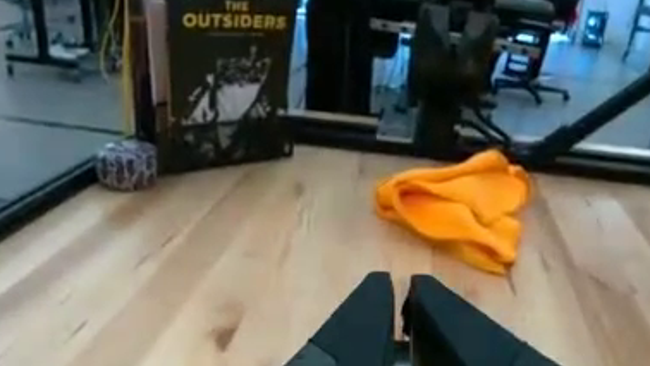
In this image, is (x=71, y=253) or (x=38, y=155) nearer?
(x=71, y=253)

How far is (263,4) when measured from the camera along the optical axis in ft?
1.98

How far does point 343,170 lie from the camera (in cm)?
68.4

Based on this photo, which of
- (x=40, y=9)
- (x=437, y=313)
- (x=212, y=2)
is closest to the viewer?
(x=437, y=313)

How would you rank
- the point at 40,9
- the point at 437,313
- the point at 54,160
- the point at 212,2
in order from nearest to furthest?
the point at 437,313
the point at 212,2
the point at 54,160
the point at 40,9

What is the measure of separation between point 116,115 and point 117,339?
10.205 feet

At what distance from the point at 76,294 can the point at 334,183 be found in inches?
12.30

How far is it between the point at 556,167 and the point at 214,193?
438mm

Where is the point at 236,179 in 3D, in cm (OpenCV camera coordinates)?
(-10.0, -0.3, 64.0)

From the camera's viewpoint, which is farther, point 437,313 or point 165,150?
point 165,150

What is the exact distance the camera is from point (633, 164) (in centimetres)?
72.7

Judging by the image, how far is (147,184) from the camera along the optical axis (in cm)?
59.9

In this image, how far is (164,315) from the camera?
396 mm

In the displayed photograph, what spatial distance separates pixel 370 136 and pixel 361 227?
24.4 centimetres

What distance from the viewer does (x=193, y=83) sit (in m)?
0.61

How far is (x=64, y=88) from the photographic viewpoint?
376.7 cm

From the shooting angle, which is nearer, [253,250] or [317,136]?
[253,250]

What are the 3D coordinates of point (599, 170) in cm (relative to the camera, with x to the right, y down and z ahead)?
(35.9, -1.6, 70.9)

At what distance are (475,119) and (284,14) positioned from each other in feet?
0.97

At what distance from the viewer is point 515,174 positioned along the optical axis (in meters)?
0.57

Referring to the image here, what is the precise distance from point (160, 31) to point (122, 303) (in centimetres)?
29.7

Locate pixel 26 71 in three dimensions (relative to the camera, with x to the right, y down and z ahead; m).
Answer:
(-2.131, -0.796, 4.114)

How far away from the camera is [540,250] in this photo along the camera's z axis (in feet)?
1.69
